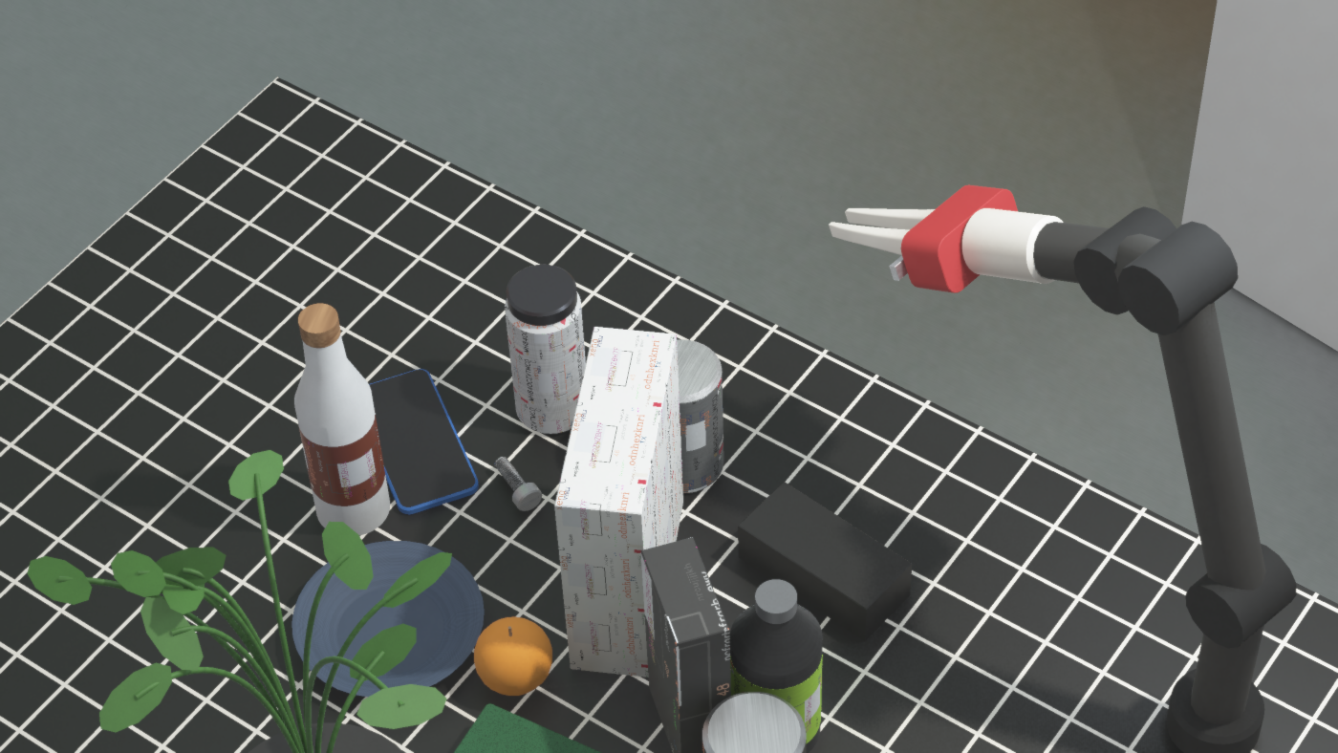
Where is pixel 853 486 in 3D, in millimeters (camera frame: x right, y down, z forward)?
(150, 90, 2276)

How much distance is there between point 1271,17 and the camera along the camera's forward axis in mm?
3184

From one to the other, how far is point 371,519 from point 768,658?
0.400 m

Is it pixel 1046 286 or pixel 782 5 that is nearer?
pixel 1046 286

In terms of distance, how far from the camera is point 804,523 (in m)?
2.199

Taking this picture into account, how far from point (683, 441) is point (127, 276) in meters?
0.554

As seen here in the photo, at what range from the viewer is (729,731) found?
1.996 meters

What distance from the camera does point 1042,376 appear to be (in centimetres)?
343.4

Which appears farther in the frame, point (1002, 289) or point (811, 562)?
point (1002, 289)

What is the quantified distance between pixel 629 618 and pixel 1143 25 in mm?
1976

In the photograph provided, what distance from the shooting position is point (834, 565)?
2.171m

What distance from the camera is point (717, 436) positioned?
7.351ft

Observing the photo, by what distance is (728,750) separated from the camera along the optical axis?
78.17 inches

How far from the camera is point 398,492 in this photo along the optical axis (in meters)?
2.275

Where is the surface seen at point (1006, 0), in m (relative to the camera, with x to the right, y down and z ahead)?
(0.467, -0.520, 3.878)

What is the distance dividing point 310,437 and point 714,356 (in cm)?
32.2

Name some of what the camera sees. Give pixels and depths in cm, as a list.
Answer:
- bottle [338, 428]: 215.4 cm
- phone [420, 443]: 230.8 cm

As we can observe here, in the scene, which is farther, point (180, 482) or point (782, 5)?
point (782, 5)
